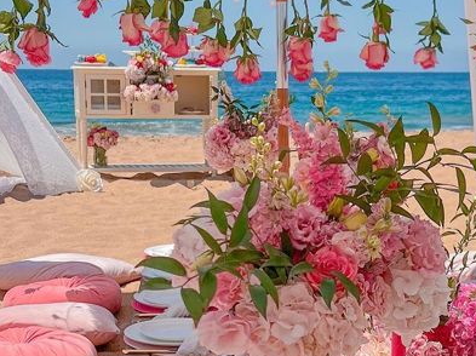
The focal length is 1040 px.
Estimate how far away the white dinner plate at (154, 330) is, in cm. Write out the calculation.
Endpoints: (123, 333), (194, 332)
Actual size ~ 21.5 cm
Size in pixels = sqrt((194 - 123)**2 + (333 - 332)**2) = 71 px
Distance = focal length * actual size / size in pixels = 1040 * 21.5 / 71 = 314.9 cm
